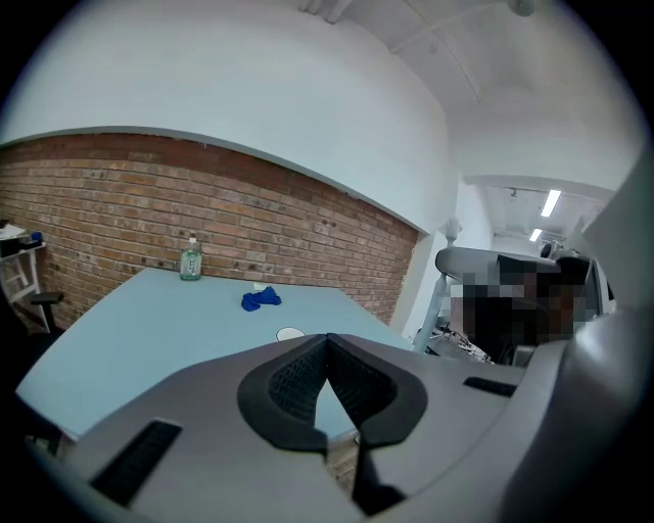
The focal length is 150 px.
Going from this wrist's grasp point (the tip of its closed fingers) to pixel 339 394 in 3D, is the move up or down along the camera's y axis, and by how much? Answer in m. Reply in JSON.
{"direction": "down", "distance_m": 0.040}

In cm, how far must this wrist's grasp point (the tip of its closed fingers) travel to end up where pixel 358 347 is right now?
2.8

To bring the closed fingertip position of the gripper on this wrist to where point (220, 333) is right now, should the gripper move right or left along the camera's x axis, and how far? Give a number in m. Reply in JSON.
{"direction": "left", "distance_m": 0.341}

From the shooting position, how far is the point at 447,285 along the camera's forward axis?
125mm

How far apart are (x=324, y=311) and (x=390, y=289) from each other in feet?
3.489

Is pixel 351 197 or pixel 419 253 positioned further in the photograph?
pixel 419 253

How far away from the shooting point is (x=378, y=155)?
907mm

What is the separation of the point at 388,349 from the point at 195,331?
1.803 feet

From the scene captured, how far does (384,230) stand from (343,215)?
0.457 m

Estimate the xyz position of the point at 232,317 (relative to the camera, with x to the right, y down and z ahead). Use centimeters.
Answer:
(-34.6, 20.9, 50.3)

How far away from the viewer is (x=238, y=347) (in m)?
0.382

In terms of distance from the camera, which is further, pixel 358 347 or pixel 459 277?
pixel 459 277

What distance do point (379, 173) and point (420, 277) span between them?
1.155 metres

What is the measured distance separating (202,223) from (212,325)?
1.792ft

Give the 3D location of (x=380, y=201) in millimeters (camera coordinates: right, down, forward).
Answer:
(379, -412, 1007)

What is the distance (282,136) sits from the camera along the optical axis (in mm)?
621

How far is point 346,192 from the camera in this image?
3.221 ft

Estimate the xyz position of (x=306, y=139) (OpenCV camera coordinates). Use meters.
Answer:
(-0.104, -0.627, 0.676)

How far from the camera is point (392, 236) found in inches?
53.93

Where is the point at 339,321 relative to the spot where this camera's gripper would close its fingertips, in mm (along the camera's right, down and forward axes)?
(55, 231, 584)

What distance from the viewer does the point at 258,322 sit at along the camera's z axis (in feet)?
1.721

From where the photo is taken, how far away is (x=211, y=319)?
0.447 m

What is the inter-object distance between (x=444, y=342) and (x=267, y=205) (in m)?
2.830

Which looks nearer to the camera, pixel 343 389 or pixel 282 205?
pixel 343 389

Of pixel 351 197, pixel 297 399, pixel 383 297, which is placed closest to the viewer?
pixel 297 399

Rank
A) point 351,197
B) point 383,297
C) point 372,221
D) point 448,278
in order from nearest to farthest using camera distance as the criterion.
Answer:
1. point 448,278
2. point 351,197
3. point 372,221
4. point 383,297

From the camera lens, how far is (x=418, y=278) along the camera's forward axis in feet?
4.992
